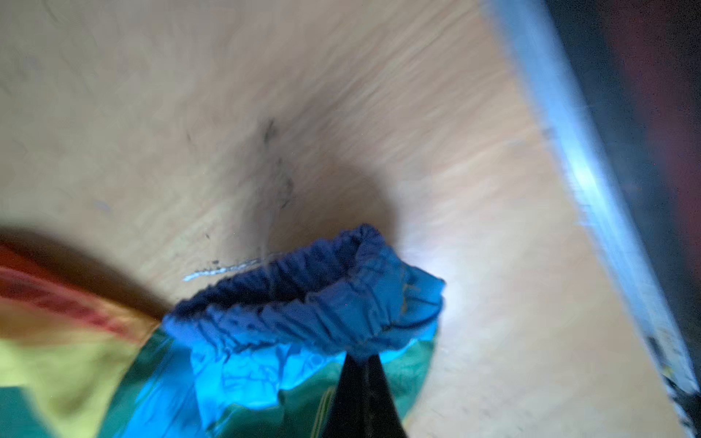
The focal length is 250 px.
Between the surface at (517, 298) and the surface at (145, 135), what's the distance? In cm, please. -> 22.2 centimeters
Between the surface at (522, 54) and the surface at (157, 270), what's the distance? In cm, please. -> 21.9 centimeters
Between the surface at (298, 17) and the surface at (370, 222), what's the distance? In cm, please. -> 9.9 centimeters
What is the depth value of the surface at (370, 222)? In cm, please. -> 13.6 centimeters
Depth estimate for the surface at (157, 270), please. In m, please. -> 0.136 meters
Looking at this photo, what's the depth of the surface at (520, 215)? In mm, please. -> 139 millimeters
